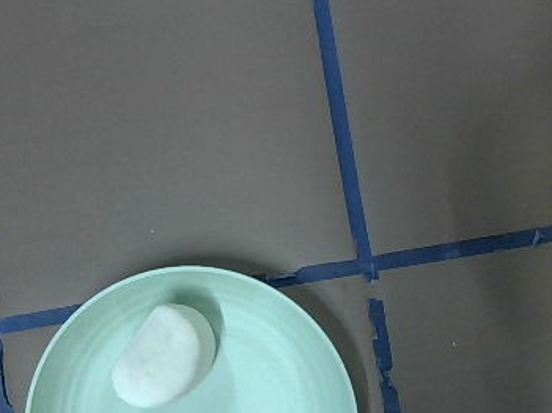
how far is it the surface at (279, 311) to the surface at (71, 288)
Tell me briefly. The 3D distance between the surface at (279, 311) and the surface at (71, 288) comes to 0.135 m.
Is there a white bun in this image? yep
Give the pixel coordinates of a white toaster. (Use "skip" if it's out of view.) skip
